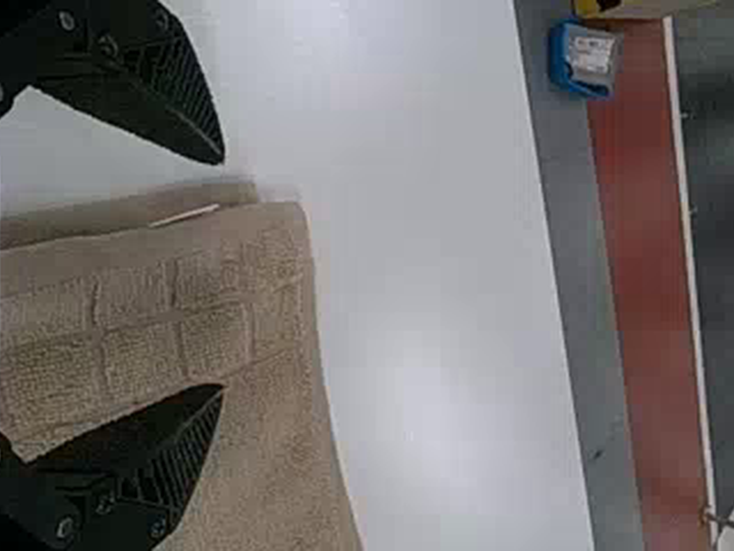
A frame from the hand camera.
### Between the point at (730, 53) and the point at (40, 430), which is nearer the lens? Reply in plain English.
That would be the point at (40, 430).

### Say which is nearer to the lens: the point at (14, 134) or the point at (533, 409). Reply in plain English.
The nearer one is the point at (14, 134).

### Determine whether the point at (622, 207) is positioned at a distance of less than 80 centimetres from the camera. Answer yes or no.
no

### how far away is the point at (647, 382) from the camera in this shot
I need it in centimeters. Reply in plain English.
It's 226.9 centimetres away.

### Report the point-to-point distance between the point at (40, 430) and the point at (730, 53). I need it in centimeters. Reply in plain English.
About 390.0 centimetres, straight-line.

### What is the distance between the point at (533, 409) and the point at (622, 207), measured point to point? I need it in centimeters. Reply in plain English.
It's about 200.5 centimetres.

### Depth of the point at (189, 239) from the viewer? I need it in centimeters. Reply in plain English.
Roughly 21.6 centimetres.

